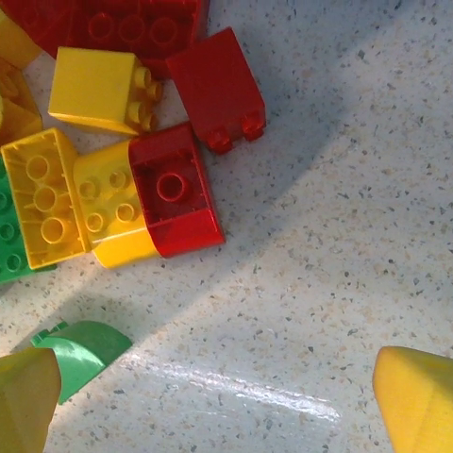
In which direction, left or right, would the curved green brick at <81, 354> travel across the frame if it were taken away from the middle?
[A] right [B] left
B
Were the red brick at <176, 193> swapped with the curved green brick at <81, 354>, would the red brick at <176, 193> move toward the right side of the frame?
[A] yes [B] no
B
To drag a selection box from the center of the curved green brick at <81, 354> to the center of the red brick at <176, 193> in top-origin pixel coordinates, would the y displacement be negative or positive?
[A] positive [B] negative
B
